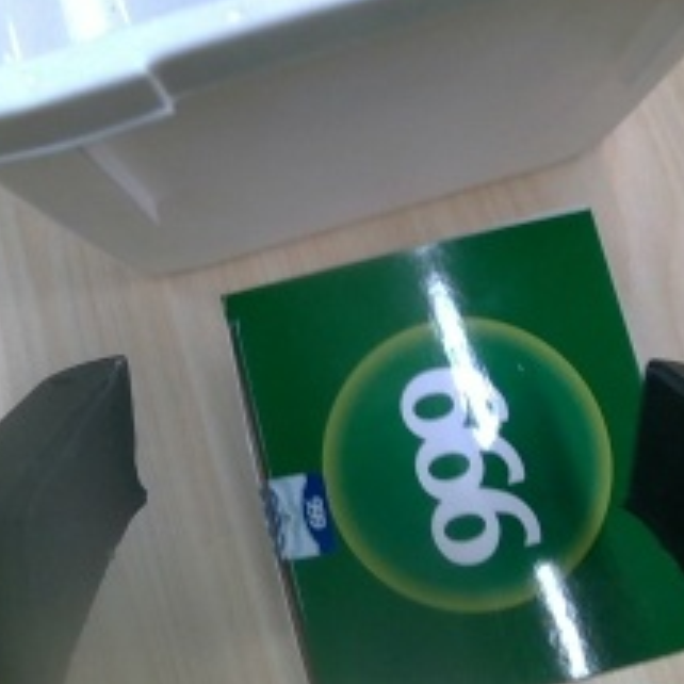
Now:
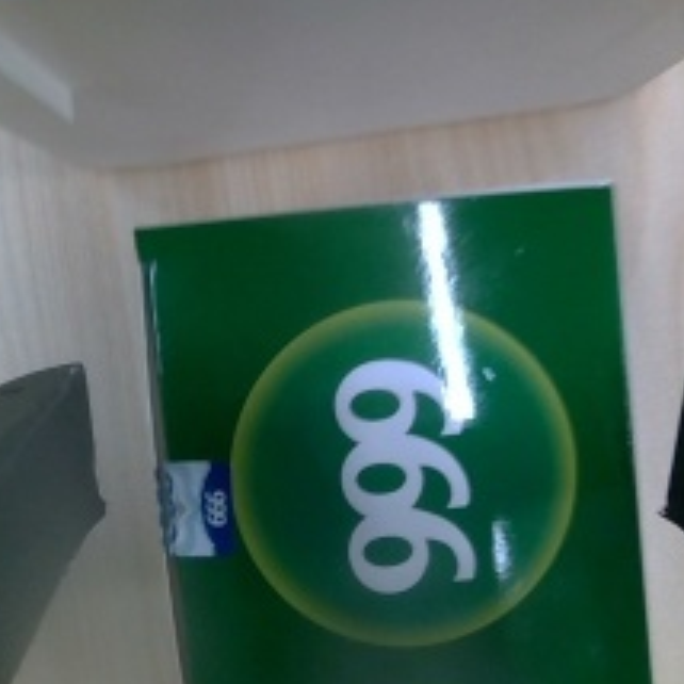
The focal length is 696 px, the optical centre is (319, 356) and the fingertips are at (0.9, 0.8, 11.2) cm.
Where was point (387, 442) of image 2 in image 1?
[449, 436]
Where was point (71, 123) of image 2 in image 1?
[159, 227]
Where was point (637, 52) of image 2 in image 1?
[589, 113]
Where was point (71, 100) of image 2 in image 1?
[157, 211]
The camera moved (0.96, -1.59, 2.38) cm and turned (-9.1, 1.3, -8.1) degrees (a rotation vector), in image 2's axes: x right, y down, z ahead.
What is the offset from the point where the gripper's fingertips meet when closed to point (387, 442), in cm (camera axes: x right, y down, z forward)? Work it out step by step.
Same point in image 1: (449, 436)
Lens distortion: small
With the camera's turn undone = (449, 436) rotated by (9.1, -1.3, 8.1) degrees = (427, 342)
Shift in y = 342 - 442 = -100 px
Pixels from centre = 342 - 356 = -14 px
Depth = (focal length × move down - pixels from centre × move ahead) / shift = (696 × (-1.59) - (-14) × 2.38) / (-100) = (-1106.64 - (-33.32)) / (-100) = -1073.32 / (-100) = 10.7 cm
Right of the camera = (x - centre x) × depth / focal length = (387 - 319) × 10.7 / 696 = 1.0 cm
Down from the camera = (y - centre y) × depth / focal length = (442 - 356) × 10.7 / 696 = 1.3 cm
Offset = (right, down, depth) - fingertips = (1.0, 1.3, 10.7) - (0.9, 0.8, 11.2) = (0.1, 0.5, -0.5) cm
Is that point where the fingertips would close? yes
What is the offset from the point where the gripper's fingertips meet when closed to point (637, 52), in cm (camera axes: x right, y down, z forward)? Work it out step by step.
Same point in image 1: (589, 113)
Lens distortion: small, but the point shifts too little to triangulate reliably
Estimated depth ≈ 13.7 cm
Right of the camera = (x - centre x) × depth / focal length = (637 - 319) × 13.7 / 696 = 6.3 cm
Down from the camera = (y - centre y) × depth / focal length = (52 - 356) × 13.7 / 696 = -6.0 cm
Offset = (right, down, depth) - fingertips = (6.3, -6.0, 13.7) - (0.9, 0.8, 11.2) = (5.4, -6.8, 2.5) cm
Is that point where the fingertips would close? no
